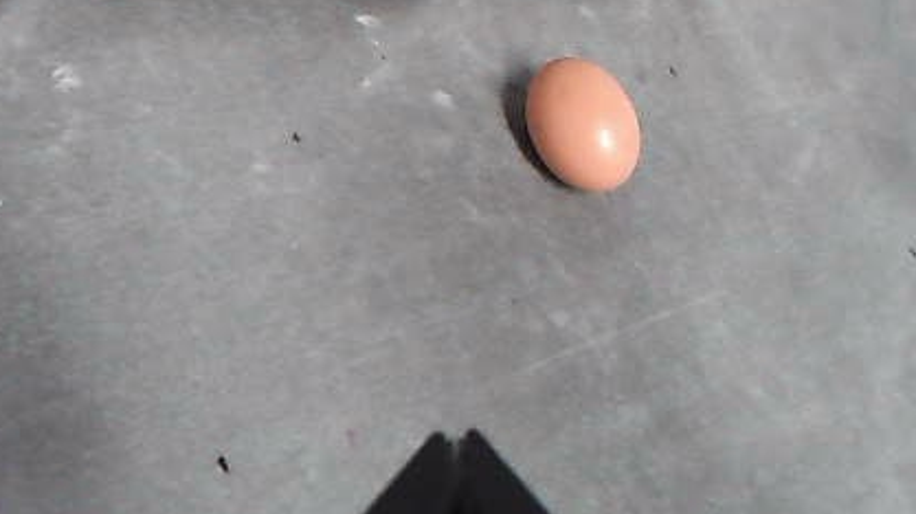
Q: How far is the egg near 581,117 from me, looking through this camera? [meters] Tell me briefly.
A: From the viewpoint of this photo, the egg near 581,117 is 0.40 meters away.
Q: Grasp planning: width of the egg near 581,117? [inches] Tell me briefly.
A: Measured across, the egg near 581,117 comes to 2 inches.
